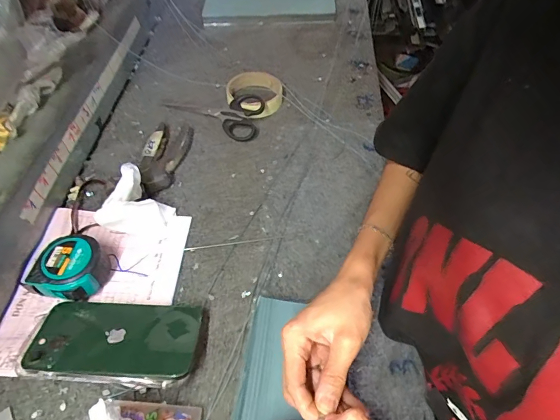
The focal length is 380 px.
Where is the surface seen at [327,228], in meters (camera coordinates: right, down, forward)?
(0.057, 0.022, 0.453)

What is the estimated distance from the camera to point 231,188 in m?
0.493

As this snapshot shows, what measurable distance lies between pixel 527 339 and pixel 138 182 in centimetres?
38.9

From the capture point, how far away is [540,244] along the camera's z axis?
189 millimetres

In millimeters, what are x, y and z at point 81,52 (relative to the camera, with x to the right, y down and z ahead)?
(-268, -213, 508)

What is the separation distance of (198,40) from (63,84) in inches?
11.50

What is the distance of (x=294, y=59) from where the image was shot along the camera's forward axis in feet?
2.187

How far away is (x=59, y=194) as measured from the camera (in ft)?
1.547

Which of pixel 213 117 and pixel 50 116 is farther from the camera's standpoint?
pixel 213 117

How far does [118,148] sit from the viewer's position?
0.528 meters

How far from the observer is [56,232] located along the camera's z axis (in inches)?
17.03

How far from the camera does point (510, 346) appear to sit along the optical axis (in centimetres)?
19.9

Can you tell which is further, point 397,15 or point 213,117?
point 397,15

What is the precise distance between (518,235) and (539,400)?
79 mm

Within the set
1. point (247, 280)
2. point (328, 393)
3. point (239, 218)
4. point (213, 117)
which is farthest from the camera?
point (213, 117)

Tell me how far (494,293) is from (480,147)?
0.088 metres

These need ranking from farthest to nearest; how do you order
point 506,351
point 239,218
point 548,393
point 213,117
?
point 213,117 → point 239,218 → point 506,351 → point 548,393

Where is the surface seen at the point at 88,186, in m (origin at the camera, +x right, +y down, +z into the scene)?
(-0.245, -0.030, 0.482)

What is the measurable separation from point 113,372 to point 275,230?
0.218 metres

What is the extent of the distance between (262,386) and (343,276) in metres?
0.123

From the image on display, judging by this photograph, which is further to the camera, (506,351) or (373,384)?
(373,384)

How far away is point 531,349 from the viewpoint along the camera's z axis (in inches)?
7.44

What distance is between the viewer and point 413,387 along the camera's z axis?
1.133 feet
